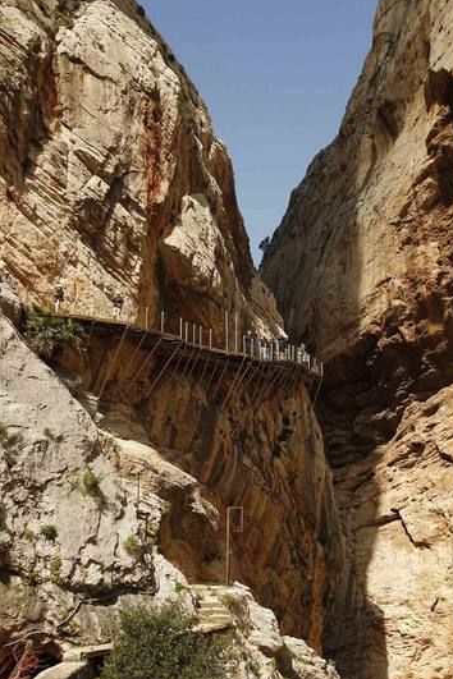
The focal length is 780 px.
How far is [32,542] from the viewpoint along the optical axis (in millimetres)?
12764

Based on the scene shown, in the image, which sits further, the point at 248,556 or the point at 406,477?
the point at 406,477

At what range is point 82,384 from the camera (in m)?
18.6

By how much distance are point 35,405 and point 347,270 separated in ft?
83.7

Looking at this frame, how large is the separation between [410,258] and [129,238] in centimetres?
1625

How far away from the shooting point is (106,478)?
14.6 m

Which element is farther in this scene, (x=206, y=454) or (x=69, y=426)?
(x=206, y=454)

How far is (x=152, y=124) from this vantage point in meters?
23.0

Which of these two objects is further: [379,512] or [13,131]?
[379,512]

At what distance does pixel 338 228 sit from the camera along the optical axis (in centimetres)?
3988

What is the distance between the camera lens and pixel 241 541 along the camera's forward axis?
2228cm

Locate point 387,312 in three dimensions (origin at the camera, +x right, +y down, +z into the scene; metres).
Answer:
(7.16, -1.16, 34.46)

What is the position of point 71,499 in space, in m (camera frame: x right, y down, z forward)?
(-2.68, 2.80, 13.70)

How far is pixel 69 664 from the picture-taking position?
37.0ft

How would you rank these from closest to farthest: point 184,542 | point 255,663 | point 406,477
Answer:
point 255,663 → point 184,542 → point 406,477

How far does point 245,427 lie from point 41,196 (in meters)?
9.09

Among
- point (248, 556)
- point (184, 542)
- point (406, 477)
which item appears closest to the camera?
point (184, 542)

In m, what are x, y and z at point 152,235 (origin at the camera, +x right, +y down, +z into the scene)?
(-2.02, -2.86, 22.45)

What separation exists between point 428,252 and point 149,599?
23.2 meters

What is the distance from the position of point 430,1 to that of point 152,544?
2967 centimetres

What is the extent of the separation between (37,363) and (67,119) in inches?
349

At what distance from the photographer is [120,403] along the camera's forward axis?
19.9 meters

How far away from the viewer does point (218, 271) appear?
24576 millimetres
